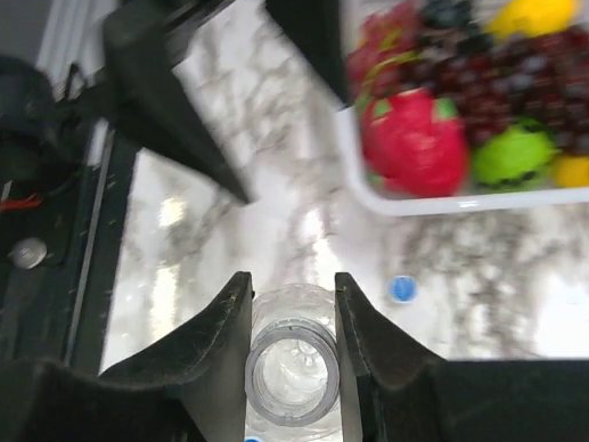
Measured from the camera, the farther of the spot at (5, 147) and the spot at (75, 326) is the spot at (75, 326).
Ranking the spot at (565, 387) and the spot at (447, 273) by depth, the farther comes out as the spot at (447, 273).
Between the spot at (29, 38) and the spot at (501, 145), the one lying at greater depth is the spot at (29, 38).
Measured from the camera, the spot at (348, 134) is 389 millimeters away.
